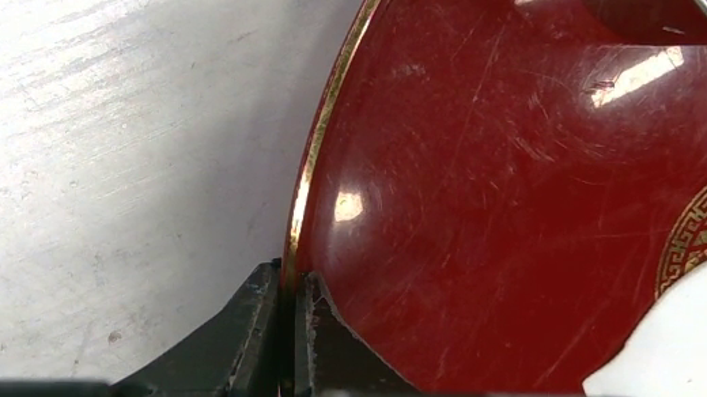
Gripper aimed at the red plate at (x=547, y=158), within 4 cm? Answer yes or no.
No.

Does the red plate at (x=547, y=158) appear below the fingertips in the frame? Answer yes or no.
No.

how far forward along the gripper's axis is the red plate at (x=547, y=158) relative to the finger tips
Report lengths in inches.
1.3 in.

